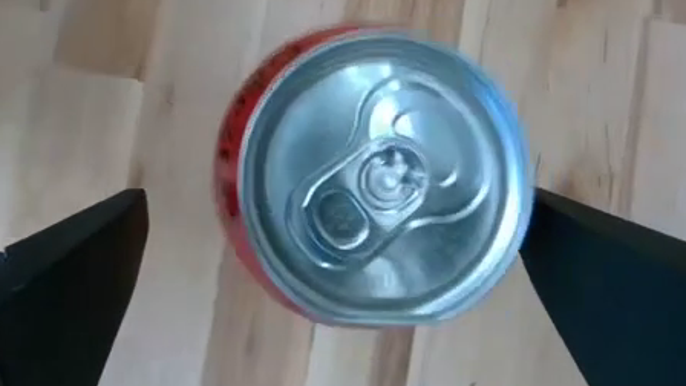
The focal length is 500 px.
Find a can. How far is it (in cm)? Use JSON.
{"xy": [374, 181], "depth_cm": 8.8}
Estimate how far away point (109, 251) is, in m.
0.088
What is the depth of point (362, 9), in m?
0.219
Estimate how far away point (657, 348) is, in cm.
7.1
